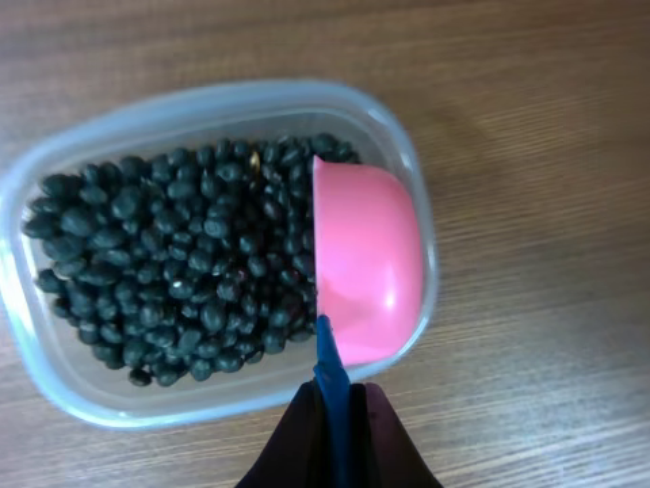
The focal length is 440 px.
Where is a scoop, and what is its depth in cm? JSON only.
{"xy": [366, 225], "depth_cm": 14.5}
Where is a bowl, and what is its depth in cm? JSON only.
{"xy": [257, 109], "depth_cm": 16.1}
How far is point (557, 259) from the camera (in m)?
0.252
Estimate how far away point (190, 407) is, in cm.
17.0
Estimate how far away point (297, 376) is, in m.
0.183
